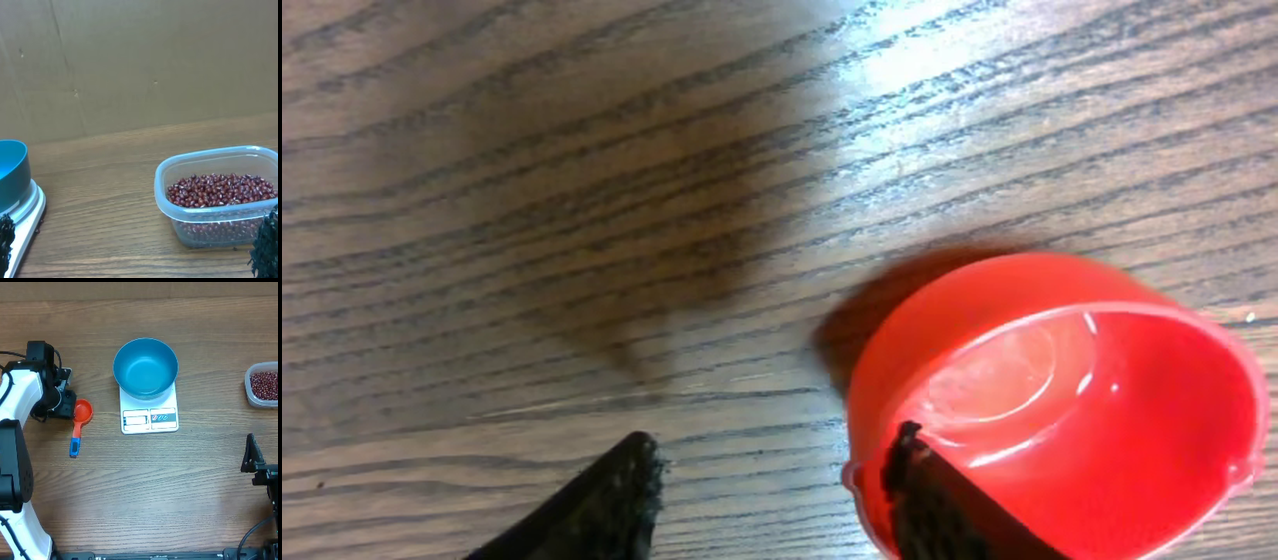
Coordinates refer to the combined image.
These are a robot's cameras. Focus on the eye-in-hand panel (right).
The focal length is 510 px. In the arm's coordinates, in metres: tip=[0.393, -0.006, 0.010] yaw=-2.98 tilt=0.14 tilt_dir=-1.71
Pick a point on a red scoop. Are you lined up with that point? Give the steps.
Red scoop: pixel (1060, 406)
Going straight down, the gripper lands at: (774, 412)
Error right in the image ≈ 0.059 m
Error up in the image ≈ 0.004 m
Image right, in the arm's axes = (cos(yaw), sin(yaw)) = (cos(-2.98), sin(-2.98)) = (-0.987, -0.161)
Image up, in the arm's axes = (-sin(yaw), cos(yaw)) = (0.161, -0.987)
Move = error right × image right + error up × image up = 0.059 × (-0.987, -0.161) + 0.004 × (0.161, -0.987) = (-0.058, -0.013) m
Goal = tip + move = (0.393, -0.006) + (-0.058, -0.013) = (0.335, -0.019) m
Distance to move = √((-0.058)² + (-0.013)²) = 0.059 m
Lined up (within 0.02 m)? 0.059 ≥ 0.02, so no
